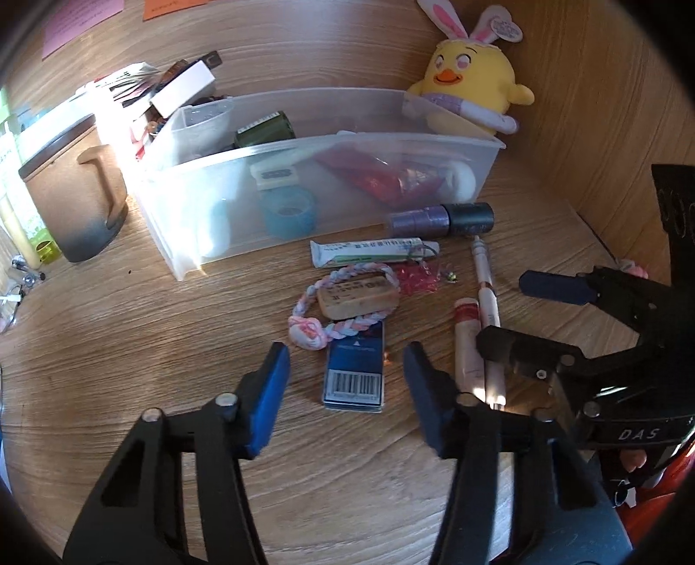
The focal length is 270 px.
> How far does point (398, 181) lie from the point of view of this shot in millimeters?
169mm
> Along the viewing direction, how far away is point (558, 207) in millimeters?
267mm
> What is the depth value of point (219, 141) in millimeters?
226mm
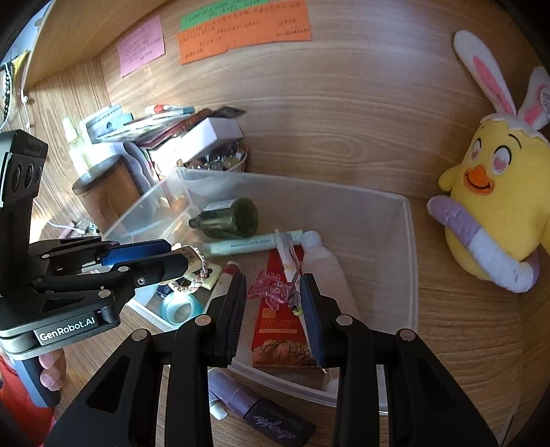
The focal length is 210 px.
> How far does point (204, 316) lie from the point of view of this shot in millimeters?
80mm
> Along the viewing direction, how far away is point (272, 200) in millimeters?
214mm
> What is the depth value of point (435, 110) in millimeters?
173mm
